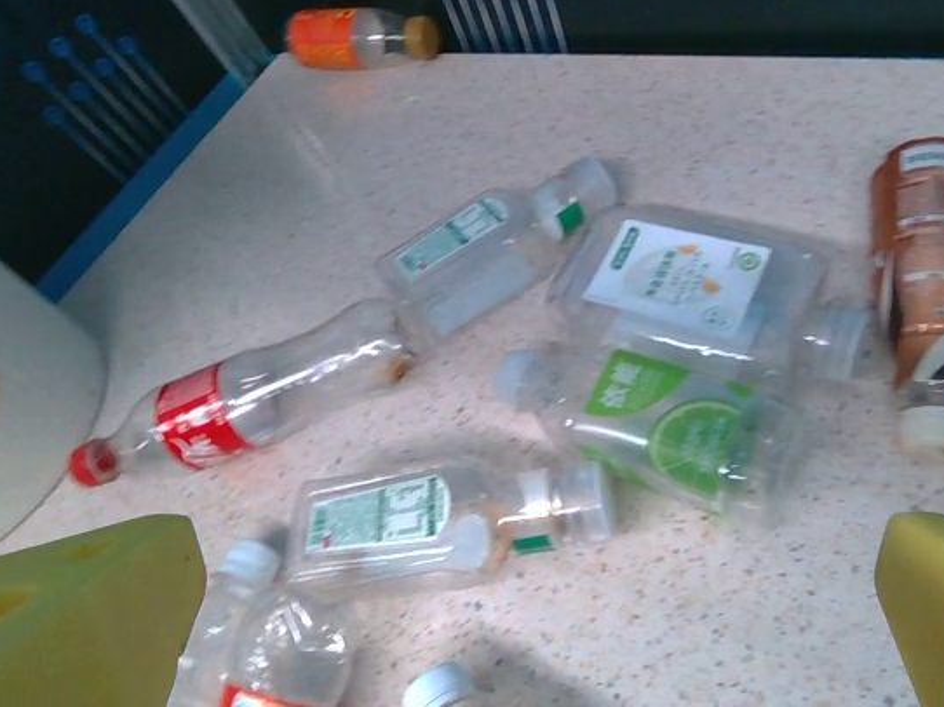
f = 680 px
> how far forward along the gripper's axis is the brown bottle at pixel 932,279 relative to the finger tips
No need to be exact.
The brown bottle at pixel 932,279: 0.23 metres.
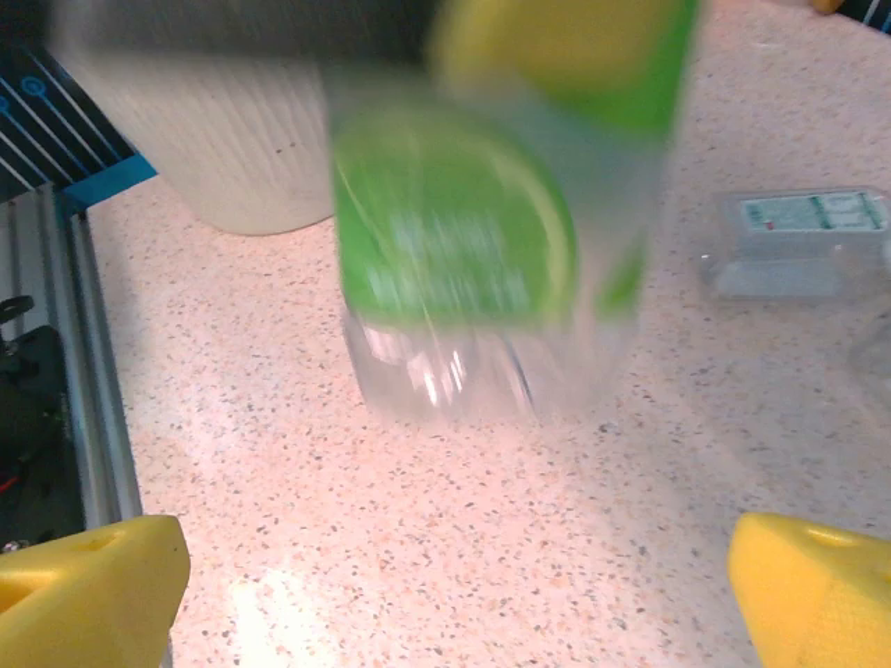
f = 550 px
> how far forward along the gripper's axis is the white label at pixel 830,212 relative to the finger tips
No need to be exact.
The white label at pixel 830,212: 0.24 metres.
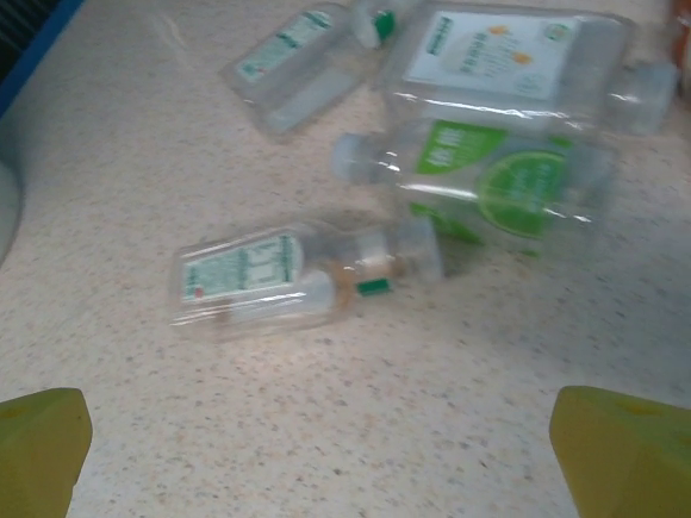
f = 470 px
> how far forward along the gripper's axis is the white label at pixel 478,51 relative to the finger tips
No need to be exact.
The white label at pixel 478,51: 0.24 metres.
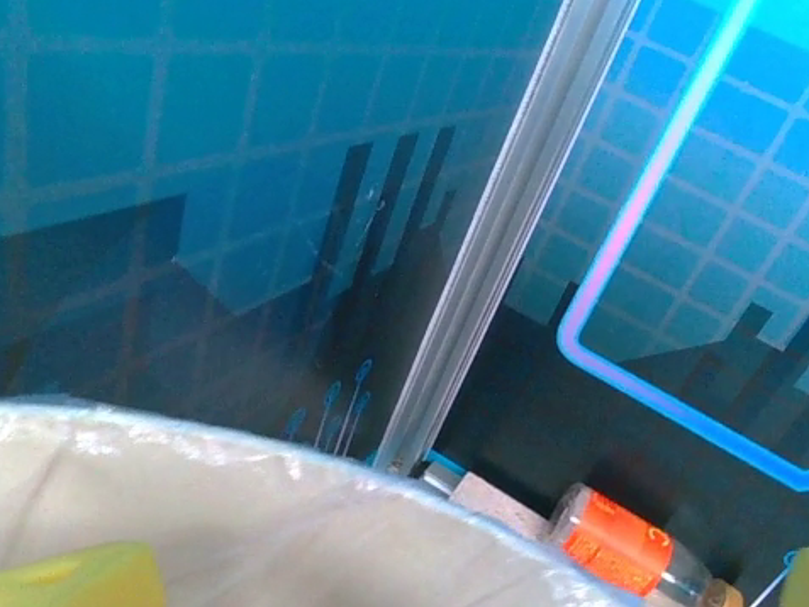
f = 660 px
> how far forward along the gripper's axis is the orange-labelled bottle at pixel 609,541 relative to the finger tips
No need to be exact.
The orange-labelled bottle at pixel 609,541: 0.32 metres.
